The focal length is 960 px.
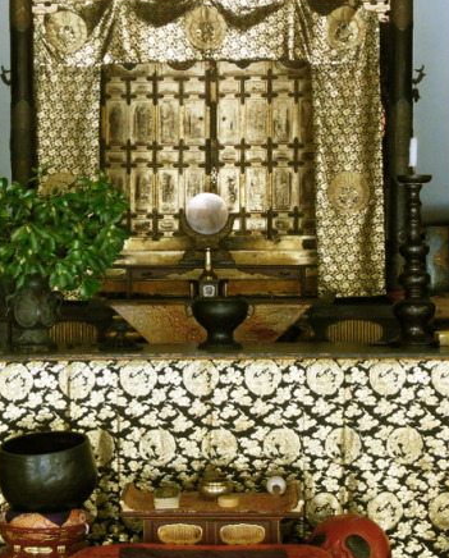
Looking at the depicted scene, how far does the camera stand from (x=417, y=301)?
3.78 meters

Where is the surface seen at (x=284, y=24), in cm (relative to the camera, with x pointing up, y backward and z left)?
(184, -696, -44)

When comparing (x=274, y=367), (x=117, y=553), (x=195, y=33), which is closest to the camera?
(x=117, y=553)

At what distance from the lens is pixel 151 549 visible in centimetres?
310

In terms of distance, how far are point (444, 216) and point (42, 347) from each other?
171 inches

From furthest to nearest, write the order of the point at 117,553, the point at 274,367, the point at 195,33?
the point at 195,33
the point at 274,367
the point at 117,553

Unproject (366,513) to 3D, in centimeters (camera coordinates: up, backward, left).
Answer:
(-89, -363, -54)

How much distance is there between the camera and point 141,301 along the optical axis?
6.63 meters

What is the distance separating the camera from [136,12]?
22.6ft

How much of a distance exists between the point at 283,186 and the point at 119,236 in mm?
3860

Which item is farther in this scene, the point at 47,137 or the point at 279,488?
the point at 47,137

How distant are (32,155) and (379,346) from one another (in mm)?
3863

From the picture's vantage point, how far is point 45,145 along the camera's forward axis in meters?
6.94

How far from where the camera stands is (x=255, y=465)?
11.9ft

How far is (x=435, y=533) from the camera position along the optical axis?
143 inches

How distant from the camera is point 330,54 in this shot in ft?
22.8

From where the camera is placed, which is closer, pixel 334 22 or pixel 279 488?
pixel 279 488

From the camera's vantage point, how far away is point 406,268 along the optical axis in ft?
12.6

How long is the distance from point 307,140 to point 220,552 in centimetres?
483

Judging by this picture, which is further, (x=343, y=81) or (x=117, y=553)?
(x=343, y=81)

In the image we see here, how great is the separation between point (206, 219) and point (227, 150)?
2.03 ft

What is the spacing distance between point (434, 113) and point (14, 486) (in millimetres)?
5138

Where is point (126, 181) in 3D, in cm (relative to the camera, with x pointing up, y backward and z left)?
(76, -742, 77)
